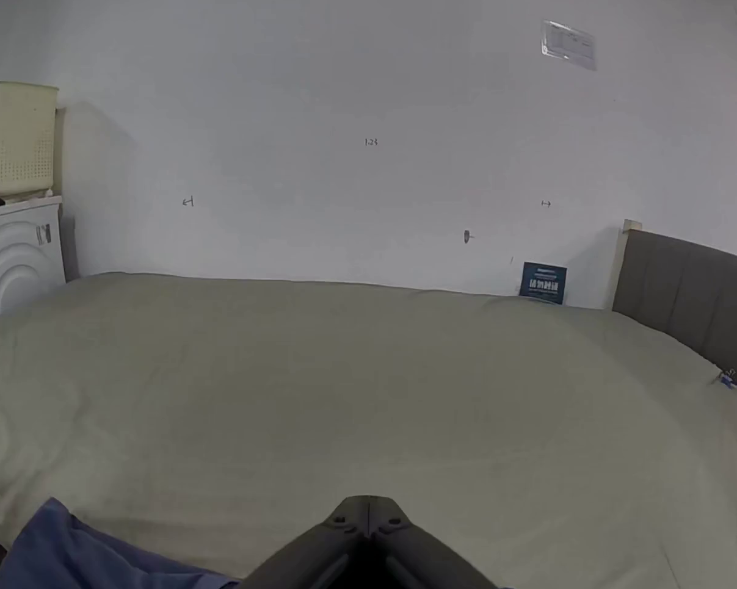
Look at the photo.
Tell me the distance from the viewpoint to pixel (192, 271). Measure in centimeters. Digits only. 120.1
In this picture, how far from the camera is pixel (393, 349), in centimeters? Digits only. 61.3
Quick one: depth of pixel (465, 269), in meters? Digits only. 1.168
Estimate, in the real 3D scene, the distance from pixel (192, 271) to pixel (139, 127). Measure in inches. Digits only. 24.6
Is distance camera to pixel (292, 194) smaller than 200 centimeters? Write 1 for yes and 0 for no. 1
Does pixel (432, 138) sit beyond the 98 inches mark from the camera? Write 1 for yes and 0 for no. 0
